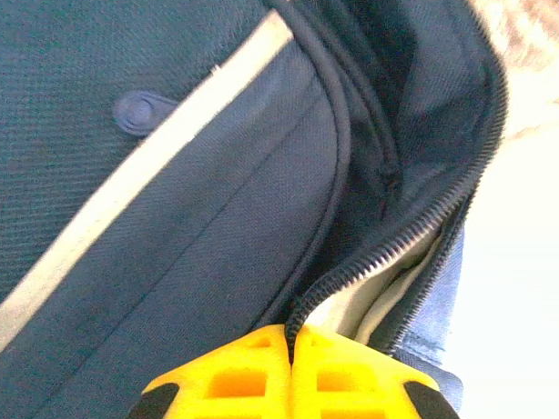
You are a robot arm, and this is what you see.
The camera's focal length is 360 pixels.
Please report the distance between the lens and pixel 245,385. Approximately 0.072 meters.
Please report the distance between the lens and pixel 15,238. Approximately 0.099 meters.
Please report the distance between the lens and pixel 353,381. Approximately 0.070 meters.
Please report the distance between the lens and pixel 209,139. Approximately 0.105 meters.
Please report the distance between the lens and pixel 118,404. Approximately 0.104 meters.
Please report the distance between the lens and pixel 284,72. Approximately 0.112 meters.
